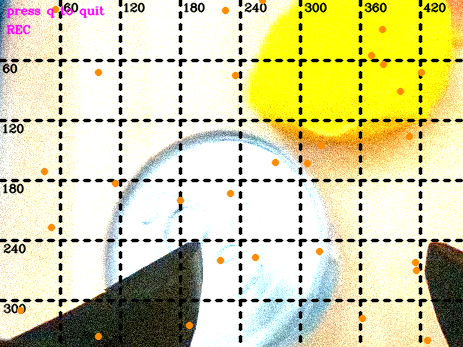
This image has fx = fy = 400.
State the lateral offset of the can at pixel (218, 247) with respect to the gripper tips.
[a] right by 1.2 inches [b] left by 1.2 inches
[b] left by 1.2 inches
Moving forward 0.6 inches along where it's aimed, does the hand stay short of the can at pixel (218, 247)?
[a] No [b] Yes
[b] Yes
